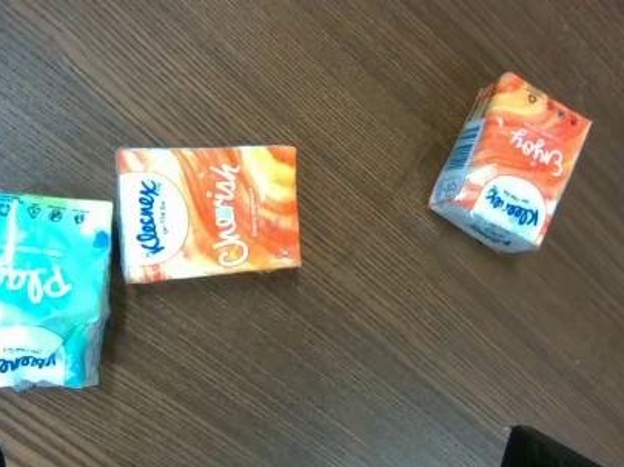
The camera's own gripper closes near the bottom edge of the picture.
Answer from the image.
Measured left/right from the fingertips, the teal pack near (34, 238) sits 75 mm left.
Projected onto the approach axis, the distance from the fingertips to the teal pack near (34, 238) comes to 91 mm.
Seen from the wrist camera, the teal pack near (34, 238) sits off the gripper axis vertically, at 8 mm up.
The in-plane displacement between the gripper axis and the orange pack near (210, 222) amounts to 16 mm left and 5 mm up.
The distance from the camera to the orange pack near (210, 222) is 197 mm.
